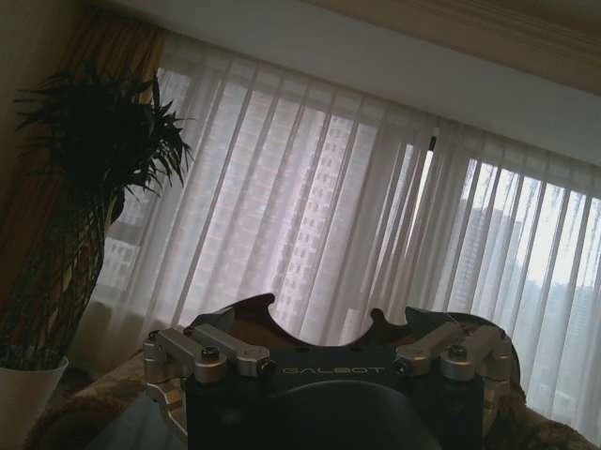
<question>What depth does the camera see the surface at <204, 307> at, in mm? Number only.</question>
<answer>2370</answer>
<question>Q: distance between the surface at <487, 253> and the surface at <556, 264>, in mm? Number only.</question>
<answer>502</answer>
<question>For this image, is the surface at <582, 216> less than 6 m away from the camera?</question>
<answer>Yes</answer>
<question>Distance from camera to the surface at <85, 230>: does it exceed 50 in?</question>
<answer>Yes</answer>
